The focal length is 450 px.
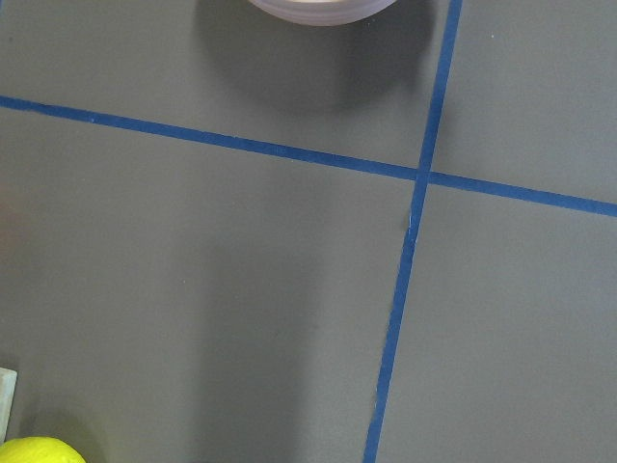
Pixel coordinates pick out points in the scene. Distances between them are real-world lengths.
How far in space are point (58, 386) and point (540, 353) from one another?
40.1cm

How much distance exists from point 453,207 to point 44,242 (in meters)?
0.350

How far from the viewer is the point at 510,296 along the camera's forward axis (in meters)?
0.359

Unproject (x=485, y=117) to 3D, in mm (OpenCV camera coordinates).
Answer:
(145, -93, 367)

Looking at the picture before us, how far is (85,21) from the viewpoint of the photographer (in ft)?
1.294

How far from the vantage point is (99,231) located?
384mm

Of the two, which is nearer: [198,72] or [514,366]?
[514,366]

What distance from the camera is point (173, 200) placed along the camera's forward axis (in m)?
0.381

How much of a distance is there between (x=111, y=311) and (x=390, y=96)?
29.8 cm

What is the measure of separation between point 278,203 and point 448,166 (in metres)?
0.144

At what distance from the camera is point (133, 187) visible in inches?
15.12

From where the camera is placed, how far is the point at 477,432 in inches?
14.01

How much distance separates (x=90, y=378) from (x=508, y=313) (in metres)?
0.352

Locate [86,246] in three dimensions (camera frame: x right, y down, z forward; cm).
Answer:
(-19.3, 1.4, 38.5)

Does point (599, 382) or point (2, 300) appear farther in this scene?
point (2, 300)

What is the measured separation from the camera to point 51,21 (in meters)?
0.397

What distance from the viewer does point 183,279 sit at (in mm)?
378

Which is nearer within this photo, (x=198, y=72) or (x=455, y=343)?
(x=455, y=343)

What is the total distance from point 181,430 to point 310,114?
0.286m

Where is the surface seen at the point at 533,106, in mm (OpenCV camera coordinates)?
(183, -101, 365)

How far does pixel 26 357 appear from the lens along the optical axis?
0.383m
